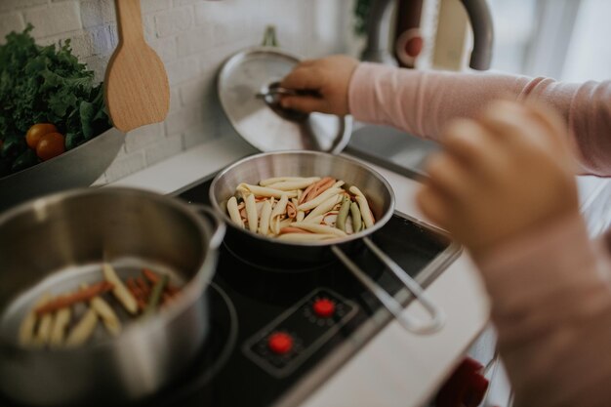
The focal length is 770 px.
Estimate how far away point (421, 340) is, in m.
0.41
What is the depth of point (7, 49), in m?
0.44
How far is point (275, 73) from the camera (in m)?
0.60
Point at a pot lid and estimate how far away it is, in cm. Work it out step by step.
Location: (264, 107)
Opposite edges: (224, 65), (338, 152)
Size in the image = √((338 − 224)² + (152 − 65)²) = 143 px
Real size ≈ 11.0 cm
Depth = focal length × real size / size in the image = 770 × 11.0 / 143 = 59.2 cm
